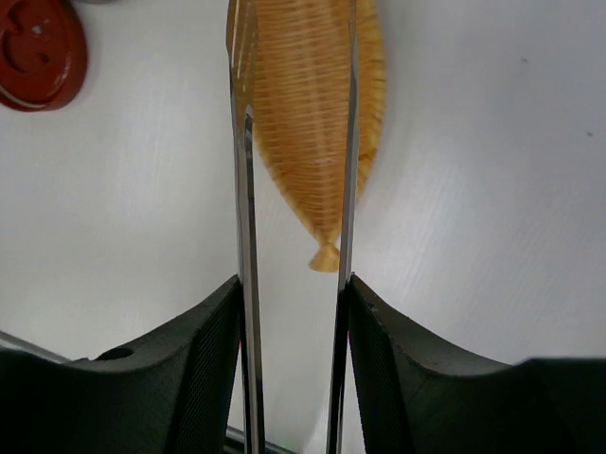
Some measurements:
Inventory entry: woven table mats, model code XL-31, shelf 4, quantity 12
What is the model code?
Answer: XL-31
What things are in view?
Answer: An orange ribbed object with a tapered end, a round red object and a gripper are over a pale surface.
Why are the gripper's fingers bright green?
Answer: They aren't green; they're black and metallic.
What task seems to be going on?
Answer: Reaching for or gripping an item
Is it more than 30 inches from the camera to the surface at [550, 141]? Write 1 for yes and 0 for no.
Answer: 0
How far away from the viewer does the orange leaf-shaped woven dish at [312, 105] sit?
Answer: ~11.6 inches.
